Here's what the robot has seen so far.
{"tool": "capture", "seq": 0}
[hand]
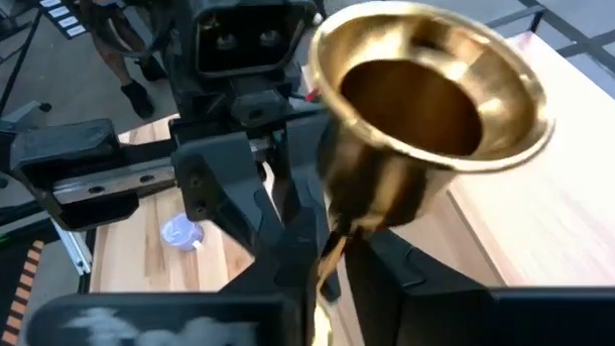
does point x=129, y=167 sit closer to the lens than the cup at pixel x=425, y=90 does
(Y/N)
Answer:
N
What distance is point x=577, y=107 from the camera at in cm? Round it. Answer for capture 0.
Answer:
34 centimetres or so.
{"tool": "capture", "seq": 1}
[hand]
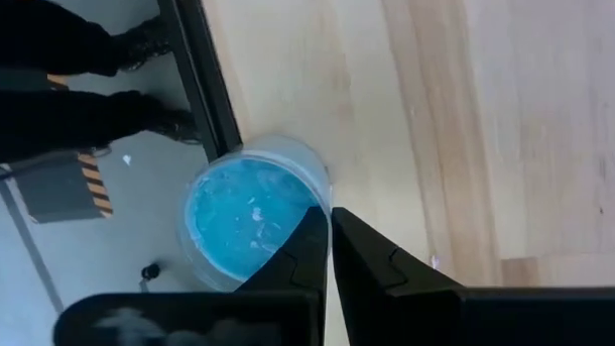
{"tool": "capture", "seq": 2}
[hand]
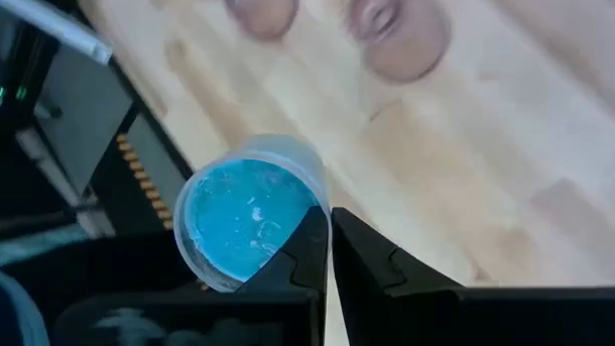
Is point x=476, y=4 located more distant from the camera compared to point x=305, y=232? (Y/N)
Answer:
Y
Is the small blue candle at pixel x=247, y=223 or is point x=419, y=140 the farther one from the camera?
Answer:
point x=419, y=140
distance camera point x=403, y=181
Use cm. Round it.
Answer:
That's 28 centimetres.
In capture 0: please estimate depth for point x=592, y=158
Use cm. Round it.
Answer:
I'd estimate 31 centimetres.
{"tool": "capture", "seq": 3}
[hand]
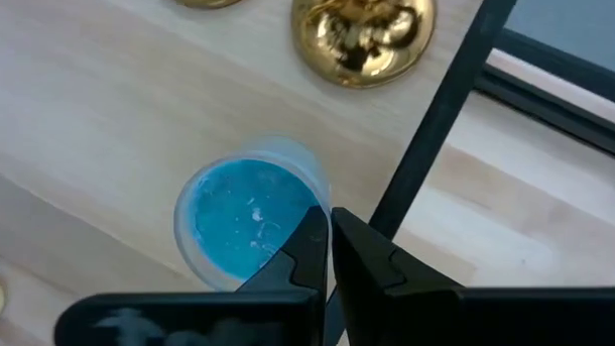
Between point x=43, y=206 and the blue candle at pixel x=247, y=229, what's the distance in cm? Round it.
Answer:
I'd say 32 centimetres.
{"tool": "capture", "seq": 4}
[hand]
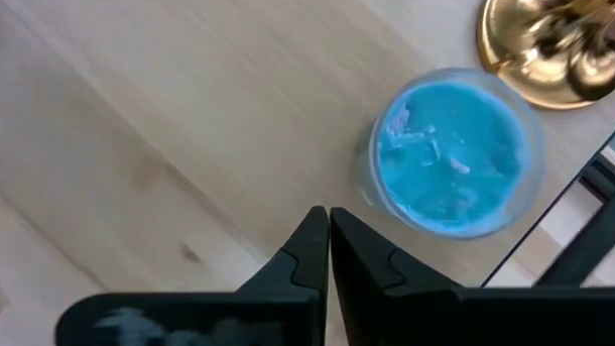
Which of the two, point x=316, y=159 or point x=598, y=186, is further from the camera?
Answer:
Point x=598, y=186 sits farther back.
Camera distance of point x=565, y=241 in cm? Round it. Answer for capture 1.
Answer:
Depth: 12 centimetres.
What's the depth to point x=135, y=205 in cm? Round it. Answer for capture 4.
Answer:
28 centimetres.
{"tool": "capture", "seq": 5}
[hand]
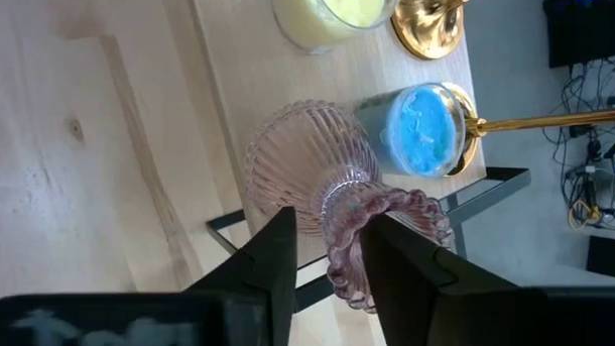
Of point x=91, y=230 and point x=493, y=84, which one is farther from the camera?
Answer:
Point x=493, y=84 is further away.
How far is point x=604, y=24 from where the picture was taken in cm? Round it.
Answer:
Roughly 190 centimetres.
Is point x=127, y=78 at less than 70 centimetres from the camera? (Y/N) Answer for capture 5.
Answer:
Y
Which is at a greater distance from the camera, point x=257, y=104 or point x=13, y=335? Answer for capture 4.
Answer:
Point x=13, y=335 is the more distant one.
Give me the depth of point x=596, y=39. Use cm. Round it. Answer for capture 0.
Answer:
Close to 163 centimetres.
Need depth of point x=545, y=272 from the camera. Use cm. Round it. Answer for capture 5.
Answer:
I'd estimate 225 centimetres.
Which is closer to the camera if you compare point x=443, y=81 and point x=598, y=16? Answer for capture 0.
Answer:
Point x=443, y=81 is nearer the lens.
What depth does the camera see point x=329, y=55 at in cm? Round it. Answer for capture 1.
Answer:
Close to 13 centimetres.
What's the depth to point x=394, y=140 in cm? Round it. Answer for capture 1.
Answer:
The camera is 13 centimetres from point x=394, y=140.
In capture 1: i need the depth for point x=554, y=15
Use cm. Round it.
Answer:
The camera is 10 centimetres from point x=554, y=15.
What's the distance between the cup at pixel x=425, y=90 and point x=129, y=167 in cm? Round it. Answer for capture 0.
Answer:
Around 13 centimetres.
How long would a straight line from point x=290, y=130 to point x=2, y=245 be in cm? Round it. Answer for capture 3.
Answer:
Somewhere around 36 centimetres.
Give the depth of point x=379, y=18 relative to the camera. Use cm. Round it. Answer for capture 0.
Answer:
It's about 8 centimetres away.
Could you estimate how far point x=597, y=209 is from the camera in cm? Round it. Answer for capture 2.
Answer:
Point x=597, y=209 sits about 22 centimetres away.
